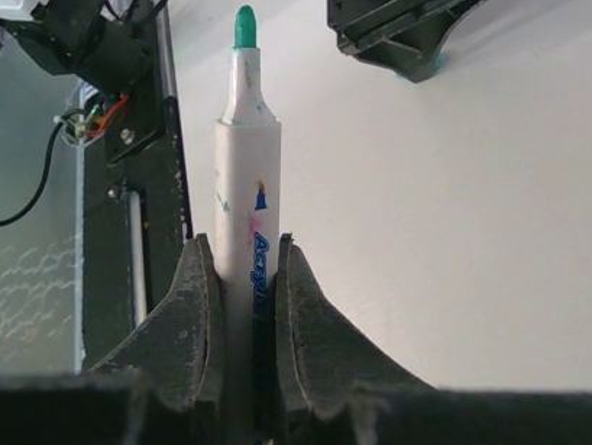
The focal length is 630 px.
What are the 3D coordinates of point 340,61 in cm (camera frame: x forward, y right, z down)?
(47.3, 3.3, -12.3)

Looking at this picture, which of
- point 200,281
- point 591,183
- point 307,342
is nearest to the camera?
point 307,342

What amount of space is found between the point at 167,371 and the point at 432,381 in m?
0.294

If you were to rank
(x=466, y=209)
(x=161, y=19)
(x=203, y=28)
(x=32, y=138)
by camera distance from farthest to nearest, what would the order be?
1. (x=32, y=138)
2. (x=161, y=19)
3. (x=203, y=28)
4. (x=466, y=209)

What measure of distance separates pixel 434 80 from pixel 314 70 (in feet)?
0.347

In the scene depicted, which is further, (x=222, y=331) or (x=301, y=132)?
(x=301, y=132)

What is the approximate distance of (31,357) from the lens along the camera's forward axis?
1.794 feet

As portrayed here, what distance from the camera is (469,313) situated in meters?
0.350

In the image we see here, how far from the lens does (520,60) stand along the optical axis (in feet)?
1.275

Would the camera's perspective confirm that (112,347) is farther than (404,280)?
Yes

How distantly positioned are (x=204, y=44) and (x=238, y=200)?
1.662ft

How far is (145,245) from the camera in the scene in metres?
0.521

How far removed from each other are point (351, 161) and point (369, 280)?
0.292 feet

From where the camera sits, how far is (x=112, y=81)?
23.15 inches

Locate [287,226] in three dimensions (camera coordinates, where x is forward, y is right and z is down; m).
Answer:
(0.444, -0.007, 0.002)

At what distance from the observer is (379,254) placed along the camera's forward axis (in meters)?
0.395

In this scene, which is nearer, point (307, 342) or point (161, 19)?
point (307, 342)

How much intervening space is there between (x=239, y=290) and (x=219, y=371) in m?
0.033

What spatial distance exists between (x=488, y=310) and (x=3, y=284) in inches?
18.86

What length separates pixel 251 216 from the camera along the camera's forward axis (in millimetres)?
110

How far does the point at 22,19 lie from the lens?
49.7 cm

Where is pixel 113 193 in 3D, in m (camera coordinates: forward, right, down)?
(0.563, -0.168, -0.027)

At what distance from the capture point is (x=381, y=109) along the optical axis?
436 millimetres
